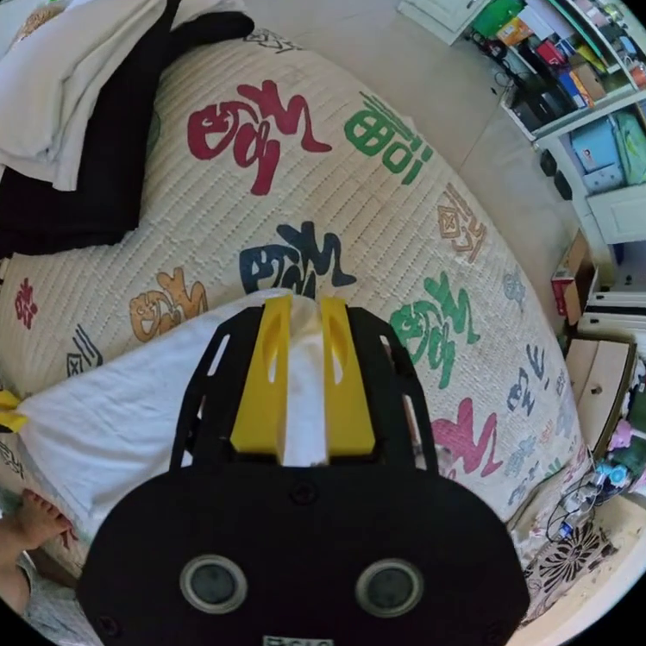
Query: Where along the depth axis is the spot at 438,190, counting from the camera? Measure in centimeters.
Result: 23.7 centimeters
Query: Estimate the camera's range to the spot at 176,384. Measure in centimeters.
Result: 18.2 centimeters
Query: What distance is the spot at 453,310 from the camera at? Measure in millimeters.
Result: 250 millimeters
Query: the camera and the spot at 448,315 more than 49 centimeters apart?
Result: no
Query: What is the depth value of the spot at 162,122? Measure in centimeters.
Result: 15.2 centimeters
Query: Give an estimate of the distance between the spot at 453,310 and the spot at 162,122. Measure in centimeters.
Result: 36.8 centimeters
